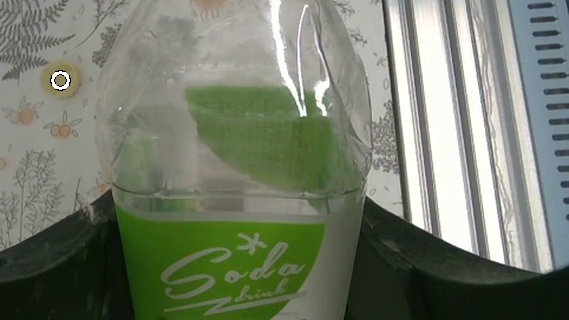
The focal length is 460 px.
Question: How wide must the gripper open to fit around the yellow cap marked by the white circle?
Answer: 35 millimeters.

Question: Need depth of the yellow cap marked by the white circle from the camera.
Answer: 379 millimeters.

